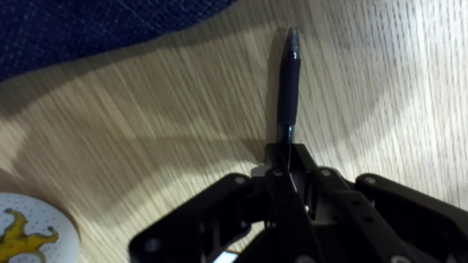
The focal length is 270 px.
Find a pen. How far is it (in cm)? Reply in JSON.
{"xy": [290, 66], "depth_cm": 14.9}
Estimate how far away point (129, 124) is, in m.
0.157
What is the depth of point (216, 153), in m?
0.170
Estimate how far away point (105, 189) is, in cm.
17.0
